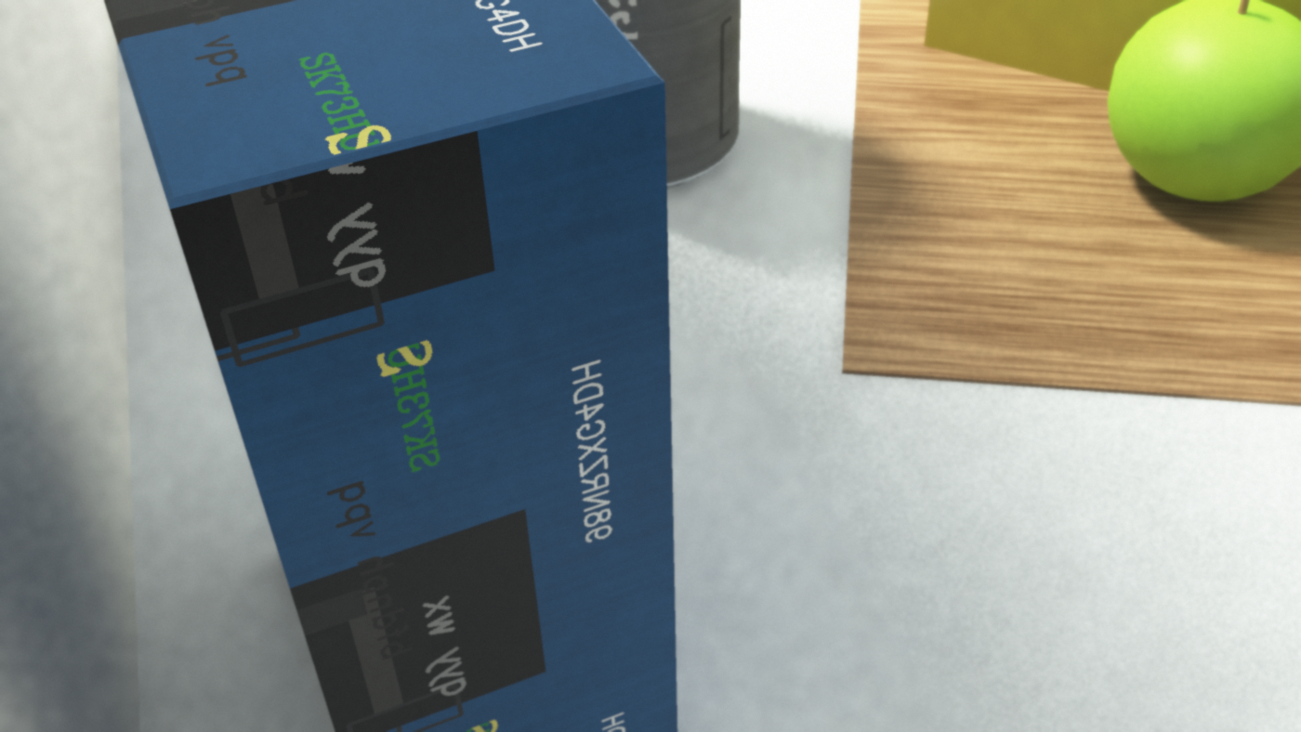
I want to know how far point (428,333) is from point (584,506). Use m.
0.047 m
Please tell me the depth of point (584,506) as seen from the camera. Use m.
0.218 m
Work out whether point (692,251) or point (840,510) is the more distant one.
point (692,251)
